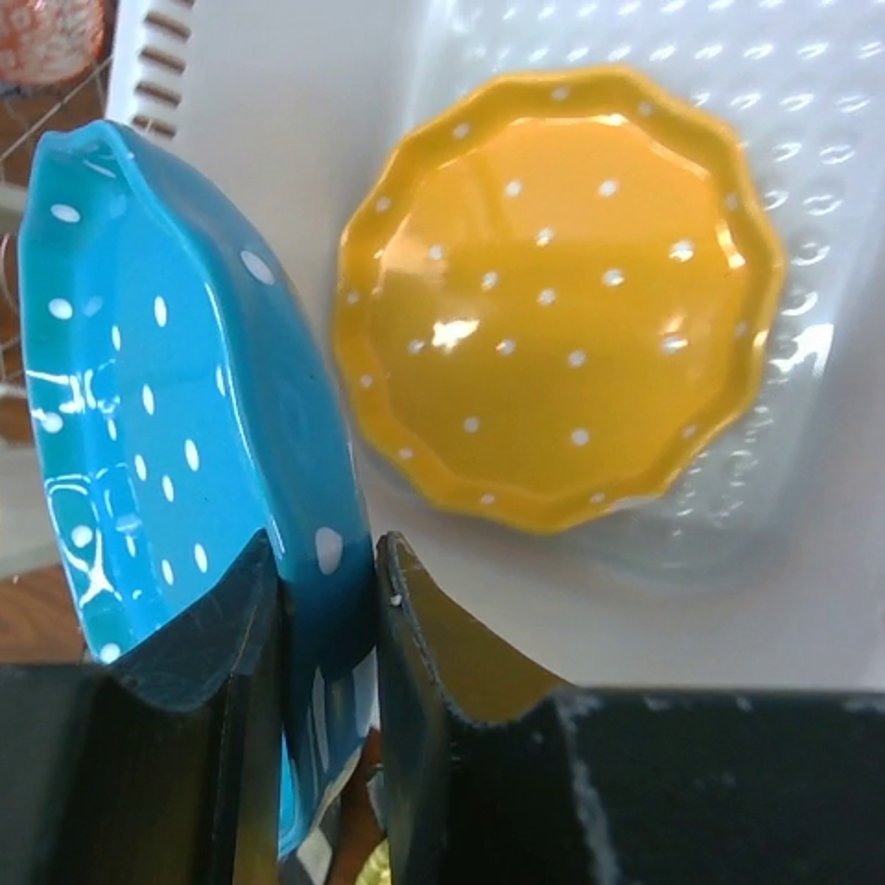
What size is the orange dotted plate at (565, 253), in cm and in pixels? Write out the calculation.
Actual size ≈ 19.0 cm
Opposite edges: (344, 373), (764, 218)
Size in the image = √((764 − 344)² + (373 − 218)²) = 448 px
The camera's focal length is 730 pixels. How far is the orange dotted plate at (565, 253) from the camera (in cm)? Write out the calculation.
Depth = focal length × actual size ÷ size in the image = 730 × 19.0 ÷ 448 = 31.0 cm
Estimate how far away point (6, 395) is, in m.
0.43
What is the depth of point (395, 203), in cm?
34.8
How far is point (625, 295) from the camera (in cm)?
30.0
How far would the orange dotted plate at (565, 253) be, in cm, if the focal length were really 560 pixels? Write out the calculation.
Depth = focal length × actual size ÷ size in the image = 560 × 19.0 ÷ 448 = 23.8 cm
